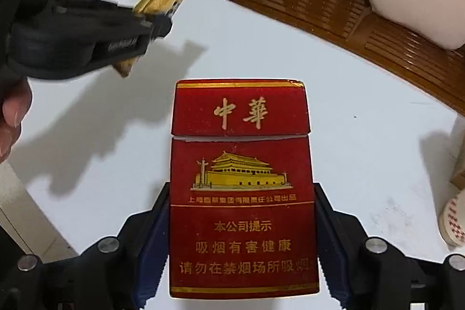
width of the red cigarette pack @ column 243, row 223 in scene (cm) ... 5.3
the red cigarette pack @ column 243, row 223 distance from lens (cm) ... 10.0
